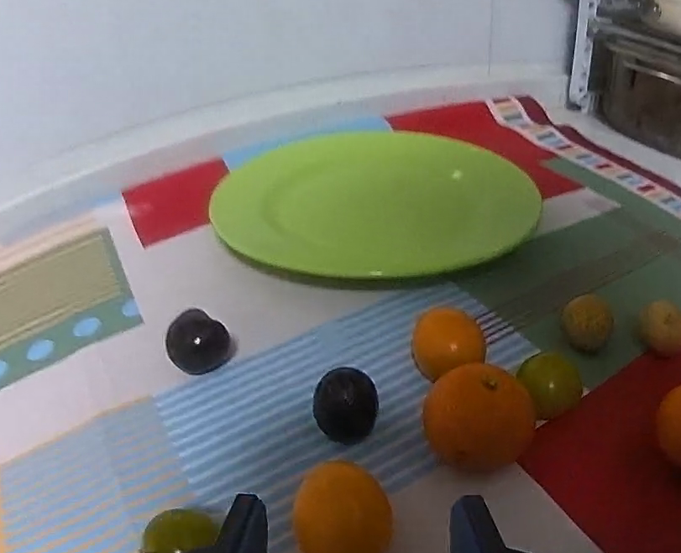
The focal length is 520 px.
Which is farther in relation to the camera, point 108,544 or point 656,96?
point 656,96

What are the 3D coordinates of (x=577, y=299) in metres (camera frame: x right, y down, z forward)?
(0.113, 0.008, 0.230)

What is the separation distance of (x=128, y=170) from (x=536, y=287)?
1.013ft

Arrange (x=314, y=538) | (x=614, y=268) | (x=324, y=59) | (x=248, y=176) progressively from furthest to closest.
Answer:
(x=324, y=59) > (x=248, y=176) > (x=614, y=268) > (x=314, y=538)

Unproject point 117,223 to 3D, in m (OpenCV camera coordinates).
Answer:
(-0.167, -0.045, 0.363)

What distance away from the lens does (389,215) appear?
1.110 ft

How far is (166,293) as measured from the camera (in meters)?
0.289

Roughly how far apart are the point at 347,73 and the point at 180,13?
16.4cm

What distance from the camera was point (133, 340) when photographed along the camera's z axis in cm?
25.5

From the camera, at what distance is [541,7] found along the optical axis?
516mm

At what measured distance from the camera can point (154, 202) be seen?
0.375 m

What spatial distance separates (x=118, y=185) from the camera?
0.380m

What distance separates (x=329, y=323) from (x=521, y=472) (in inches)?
4.70

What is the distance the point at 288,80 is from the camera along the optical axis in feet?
1.415

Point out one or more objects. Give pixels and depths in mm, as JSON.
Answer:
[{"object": "green plate", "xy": [374, 208], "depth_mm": 346}, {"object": "green fruit", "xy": [175, 535], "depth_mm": 139}]

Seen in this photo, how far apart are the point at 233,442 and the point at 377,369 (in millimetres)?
72

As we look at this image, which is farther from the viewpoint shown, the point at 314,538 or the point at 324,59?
the point at 324,59

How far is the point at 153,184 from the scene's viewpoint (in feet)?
1.270
